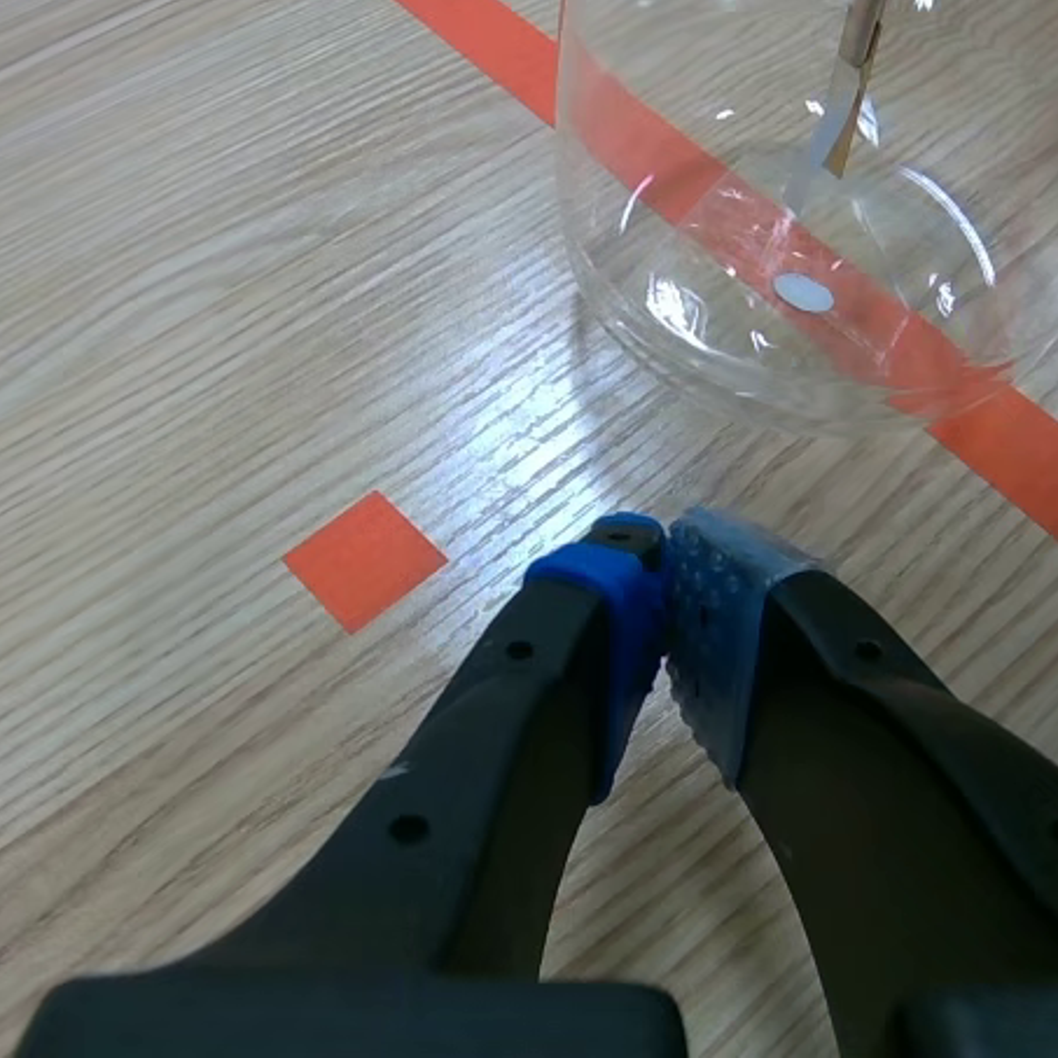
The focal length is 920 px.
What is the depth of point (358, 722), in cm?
14.0
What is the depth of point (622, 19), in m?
0.225
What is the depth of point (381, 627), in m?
0.148
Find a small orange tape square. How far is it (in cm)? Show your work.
Pixel: (370, 557)
Endpoints: (317, 597), (410, 523)
Span in pixels = sqrt((410 - 317)^2 + (597 - 523)^2) = 119 px
Physical span ≈ 2.0 cm
Distance from the camera = focal length * physical span / span in pixels = 920 * 2.0 / 119 = 15.5 cm
